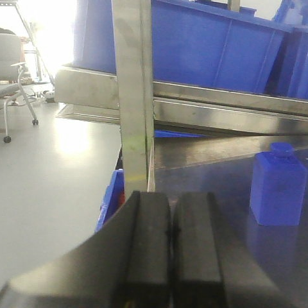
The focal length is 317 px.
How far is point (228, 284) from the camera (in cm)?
6.8
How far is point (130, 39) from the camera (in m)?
0.54
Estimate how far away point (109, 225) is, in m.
0.09
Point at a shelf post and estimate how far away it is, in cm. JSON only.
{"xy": [133, 95], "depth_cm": 56.7}
